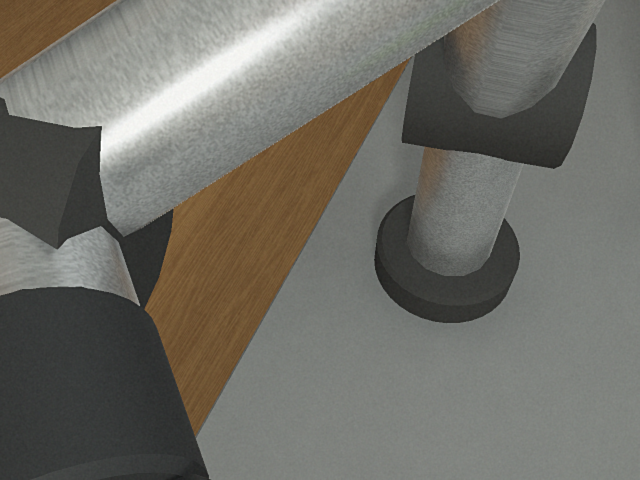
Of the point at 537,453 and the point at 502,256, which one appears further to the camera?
the point at 502,256

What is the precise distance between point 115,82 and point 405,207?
0.387 metres

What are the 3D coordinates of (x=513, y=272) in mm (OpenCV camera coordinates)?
(154, 26, 525)

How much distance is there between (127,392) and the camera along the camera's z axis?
0.533 feet

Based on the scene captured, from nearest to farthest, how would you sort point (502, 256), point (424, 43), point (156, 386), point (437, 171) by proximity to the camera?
point (156, 386) → point (424, 43) → point (437, 171) → point (502, 256)

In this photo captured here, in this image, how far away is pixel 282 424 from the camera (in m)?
0.482

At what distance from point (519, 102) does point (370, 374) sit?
0.242 meters

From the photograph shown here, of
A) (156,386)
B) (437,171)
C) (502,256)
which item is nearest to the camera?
(156,386)

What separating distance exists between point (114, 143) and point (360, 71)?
8.1 centimetres

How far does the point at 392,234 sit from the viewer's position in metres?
0.544

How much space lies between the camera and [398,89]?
705 mm

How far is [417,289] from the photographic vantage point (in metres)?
0.512

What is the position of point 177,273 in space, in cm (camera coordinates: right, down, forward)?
(-33.7, 7.9, 156.2)

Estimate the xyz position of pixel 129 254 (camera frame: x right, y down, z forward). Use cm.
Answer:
(-6.9, 0.5, 23.9)

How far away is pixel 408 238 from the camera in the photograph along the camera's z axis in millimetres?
532

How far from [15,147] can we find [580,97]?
291mm

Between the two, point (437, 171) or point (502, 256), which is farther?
point (502, 256)

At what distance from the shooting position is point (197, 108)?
7.95 inches

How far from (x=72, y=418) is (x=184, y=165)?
9.1 centimetres

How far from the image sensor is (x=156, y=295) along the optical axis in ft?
5.004

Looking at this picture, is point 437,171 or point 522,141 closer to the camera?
point 522,141

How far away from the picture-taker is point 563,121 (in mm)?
368

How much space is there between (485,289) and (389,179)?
16.2 cm
